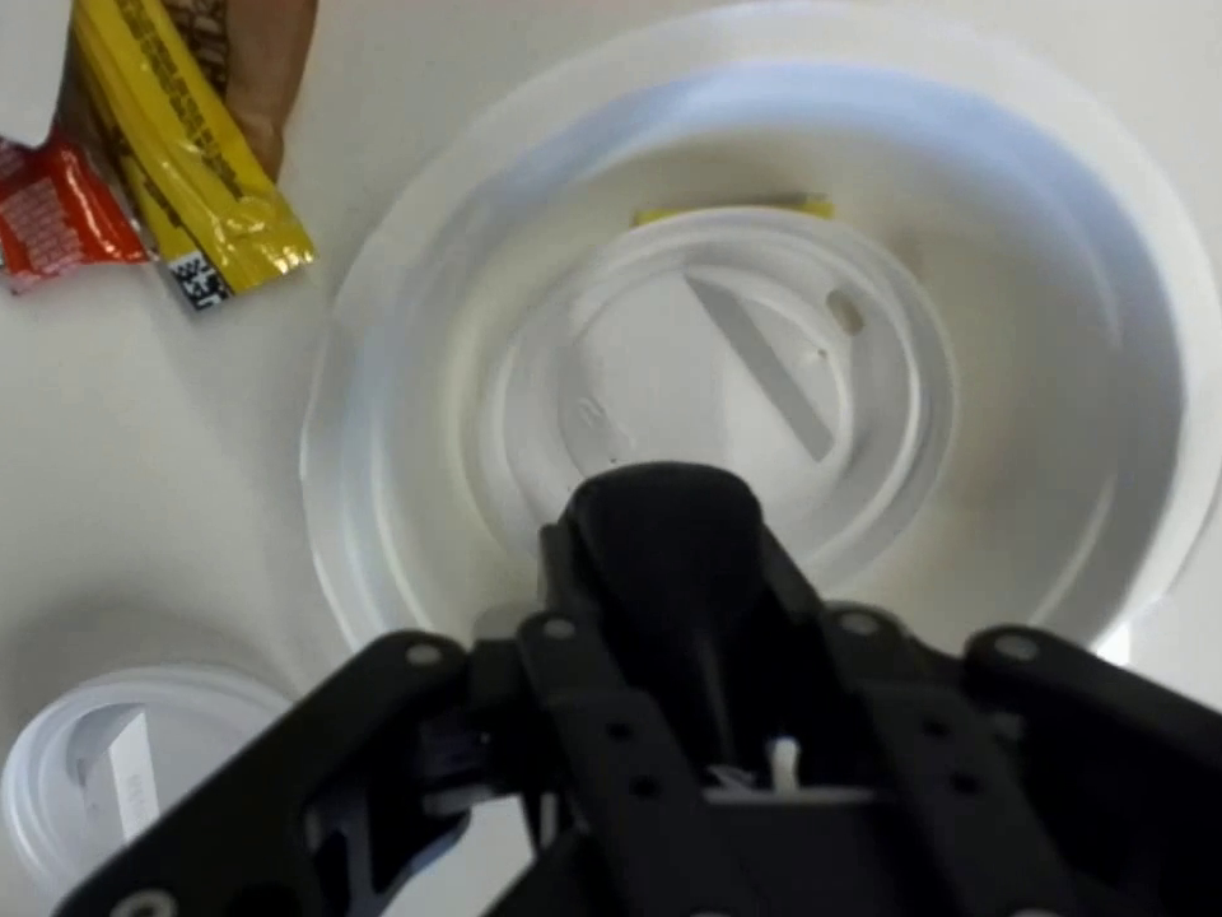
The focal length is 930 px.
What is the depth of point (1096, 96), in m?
0.18
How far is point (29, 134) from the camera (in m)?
0.15
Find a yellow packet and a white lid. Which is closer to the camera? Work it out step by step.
Yellow packet: at (217, 205), depth ≈ 18.0 cm
White lid: at (144, 730), depth ≈ 24.5 cm
Comparison: 18.0 < 24.5
Closer to the camera: yellow packet
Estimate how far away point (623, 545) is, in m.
0.15
